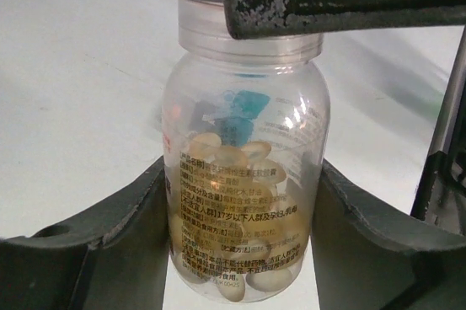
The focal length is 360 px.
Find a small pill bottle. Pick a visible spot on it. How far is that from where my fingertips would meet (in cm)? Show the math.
Where the fingertips would meet: at (245, 164), depth ≈ 14.9 cm
Small pill bottle: at (245, 98), depth ≈ 9.2 cm
Forward = object depth - fingertip depth = 9.2 - 14.9 = -5.7 cm
Right of the fingertips ≈ 0.1 cm
Down from the fingertips ≈ -2.4 cm
Distance = √(forward² + right² + down²) = √((-5.7)² + 0.1² + (-2.4)²) = 6.2 cm
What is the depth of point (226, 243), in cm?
10.4
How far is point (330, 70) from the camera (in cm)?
42.7
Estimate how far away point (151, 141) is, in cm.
32.3
